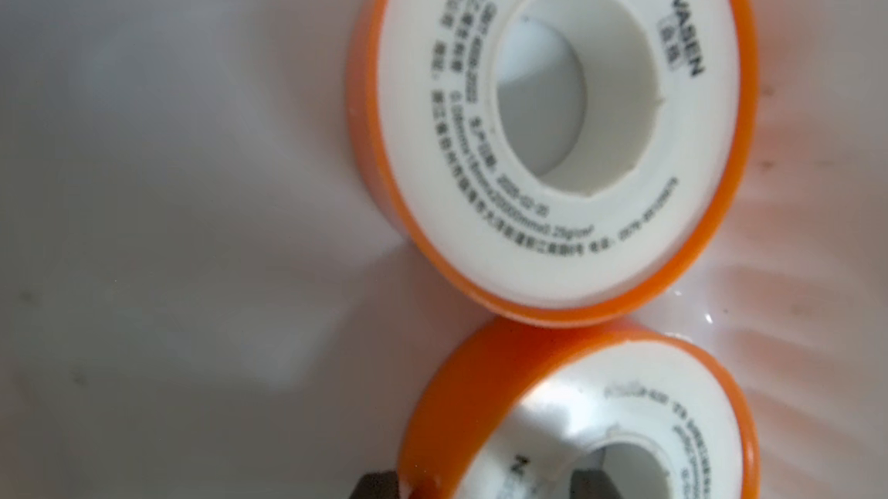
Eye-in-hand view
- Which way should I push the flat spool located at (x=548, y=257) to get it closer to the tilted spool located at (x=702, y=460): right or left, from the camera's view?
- Right.
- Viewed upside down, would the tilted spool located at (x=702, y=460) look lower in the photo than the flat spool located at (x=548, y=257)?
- No.
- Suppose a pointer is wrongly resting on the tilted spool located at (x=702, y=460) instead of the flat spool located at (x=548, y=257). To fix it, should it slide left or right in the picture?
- Left.
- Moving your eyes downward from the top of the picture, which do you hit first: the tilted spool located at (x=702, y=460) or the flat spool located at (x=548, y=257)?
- The flat spool.
